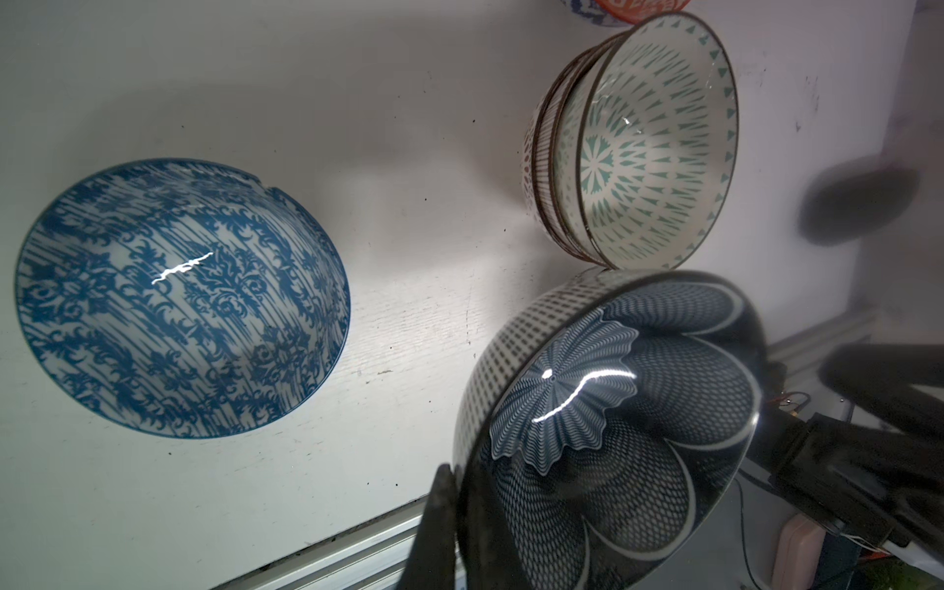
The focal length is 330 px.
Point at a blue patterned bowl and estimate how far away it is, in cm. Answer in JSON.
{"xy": [185, 298], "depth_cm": 17.7}
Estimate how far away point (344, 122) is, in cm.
19.2
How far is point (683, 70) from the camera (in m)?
0.167
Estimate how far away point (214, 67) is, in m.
0.166
